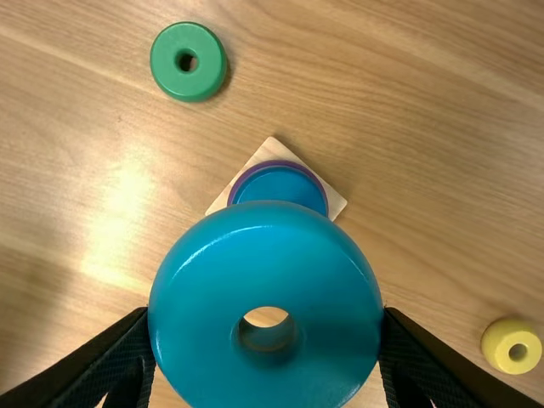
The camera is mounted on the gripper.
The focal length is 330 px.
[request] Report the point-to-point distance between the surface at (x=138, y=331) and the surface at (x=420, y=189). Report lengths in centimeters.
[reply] 26.9 cm
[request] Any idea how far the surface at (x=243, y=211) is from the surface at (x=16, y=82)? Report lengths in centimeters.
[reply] 28.7 cm
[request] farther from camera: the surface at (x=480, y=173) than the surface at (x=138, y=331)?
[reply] yes
